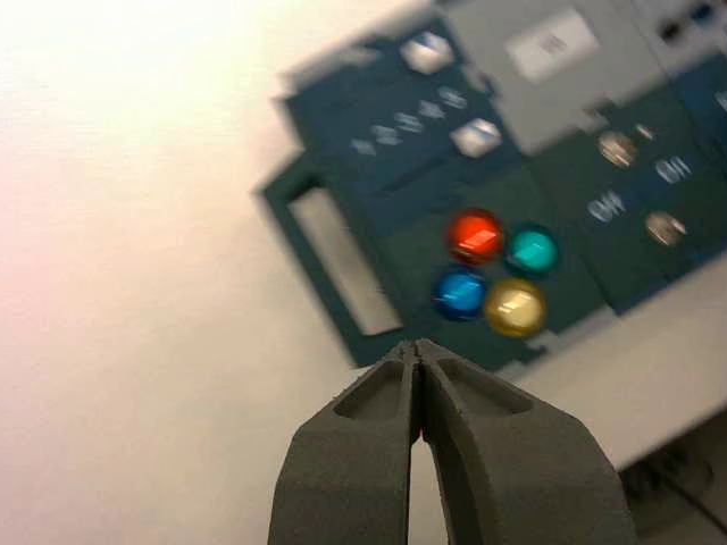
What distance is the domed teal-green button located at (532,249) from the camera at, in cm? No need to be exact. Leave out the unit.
27
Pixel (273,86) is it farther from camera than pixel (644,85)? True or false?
true
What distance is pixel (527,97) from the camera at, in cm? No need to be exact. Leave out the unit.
28
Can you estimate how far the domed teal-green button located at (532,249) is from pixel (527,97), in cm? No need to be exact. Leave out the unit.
9
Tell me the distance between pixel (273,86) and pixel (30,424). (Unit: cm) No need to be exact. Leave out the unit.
31
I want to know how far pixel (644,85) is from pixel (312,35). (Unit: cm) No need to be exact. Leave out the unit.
24
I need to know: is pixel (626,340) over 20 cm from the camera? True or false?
true
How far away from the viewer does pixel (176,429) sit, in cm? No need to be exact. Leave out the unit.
37
